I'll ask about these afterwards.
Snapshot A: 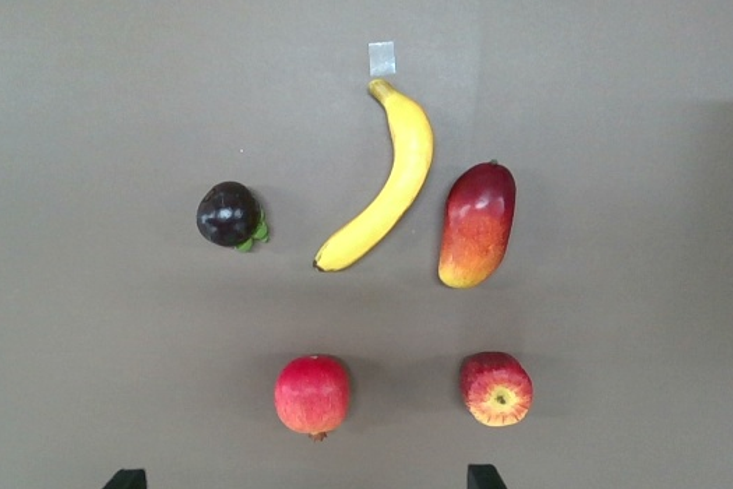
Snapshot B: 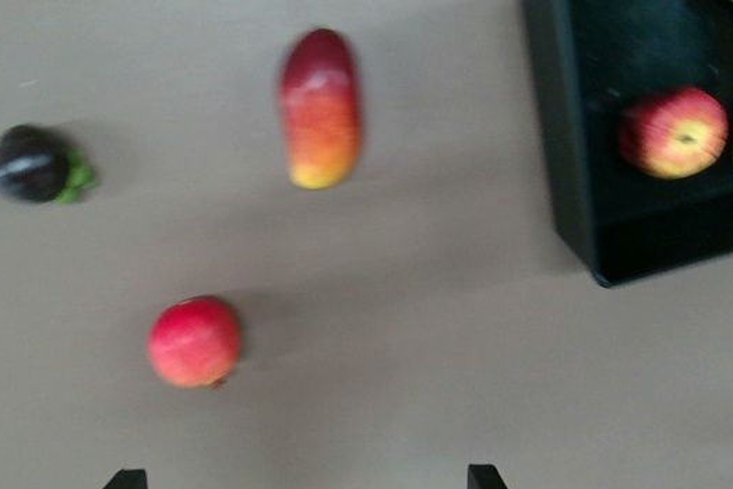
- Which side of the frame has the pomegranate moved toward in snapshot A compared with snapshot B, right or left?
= right
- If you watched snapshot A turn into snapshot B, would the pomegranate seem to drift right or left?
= left
